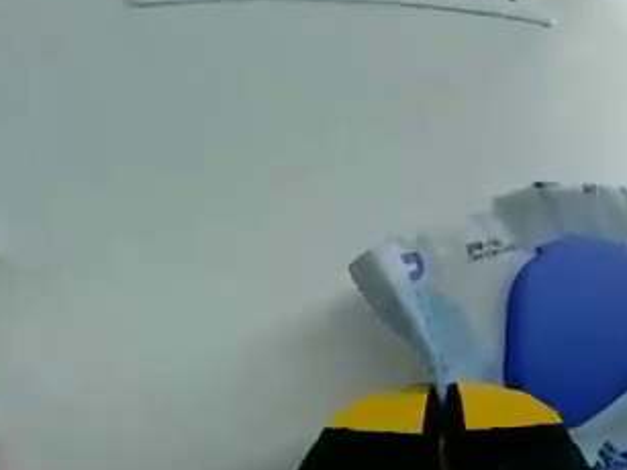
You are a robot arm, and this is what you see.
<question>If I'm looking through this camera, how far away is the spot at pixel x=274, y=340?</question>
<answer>5.6 inches</answer>
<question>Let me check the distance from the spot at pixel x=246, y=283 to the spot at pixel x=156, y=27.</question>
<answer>5.3 inches</answer>
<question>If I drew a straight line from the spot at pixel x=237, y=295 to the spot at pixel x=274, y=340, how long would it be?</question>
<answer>0.8 inches</answer>
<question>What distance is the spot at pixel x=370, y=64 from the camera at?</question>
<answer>7.9 inches</answer>
